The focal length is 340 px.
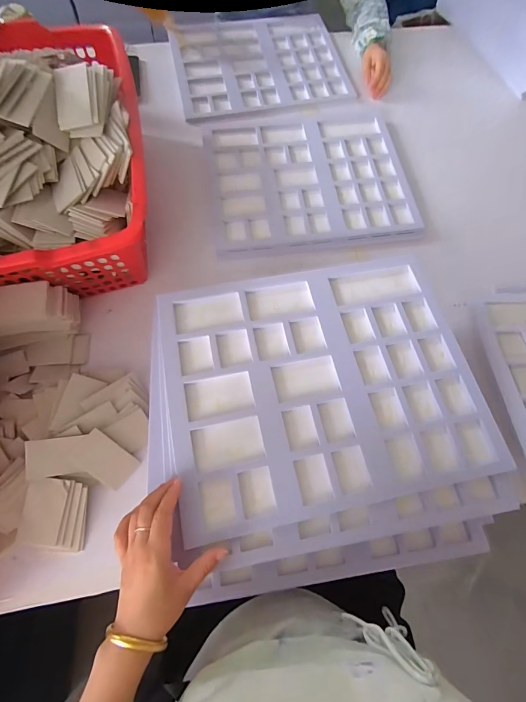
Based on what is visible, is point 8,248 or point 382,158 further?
point 382,158

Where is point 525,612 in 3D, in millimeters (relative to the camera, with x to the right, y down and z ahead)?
(827, 822, 1079)

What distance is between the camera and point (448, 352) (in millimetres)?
505

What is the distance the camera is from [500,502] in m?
0.438

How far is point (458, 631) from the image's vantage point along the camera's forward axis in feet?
3.444

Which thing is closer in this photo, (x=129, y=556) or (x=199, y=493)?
(x=129, y=556)

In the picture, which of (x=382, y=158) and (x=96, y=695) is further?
(x=382, y=158)

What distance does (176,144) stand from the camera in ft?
2.477

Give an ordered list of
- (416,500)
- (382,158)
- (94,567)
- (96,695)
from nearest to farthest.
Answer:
(96,695)
(416,500)
(94,567)
(382,158)

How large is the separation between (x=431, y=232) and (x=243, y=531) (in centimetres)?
64.7

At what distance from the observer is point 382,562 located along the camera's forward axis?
0.445 meters

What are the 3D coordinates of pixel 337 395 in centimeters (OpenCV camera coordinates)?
(10.3, 6.2, 47.4)

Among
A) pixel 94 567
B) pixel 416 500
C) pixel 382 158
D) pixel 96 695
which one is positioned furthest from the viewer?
pixel 382 158

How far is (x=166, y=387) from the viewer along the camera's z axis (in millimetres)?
476

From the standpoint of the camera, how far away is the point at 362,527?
1.370 ft

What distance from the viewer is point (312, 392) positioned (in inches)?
18.68

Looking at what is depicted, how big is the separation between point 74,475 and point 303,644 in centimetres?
36.6

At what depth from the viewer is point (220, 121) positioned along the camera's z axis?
790 millimetres

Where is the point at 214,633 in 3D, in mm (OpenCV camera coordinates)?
(-61, 350, 424)

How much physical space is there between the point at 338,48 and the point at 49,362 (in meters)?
1.043

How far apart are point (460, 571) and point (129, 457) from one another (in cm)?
118.0

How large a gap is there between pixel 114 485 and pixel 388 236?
673mm

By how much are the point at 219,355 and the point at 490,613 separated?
1.327 meters
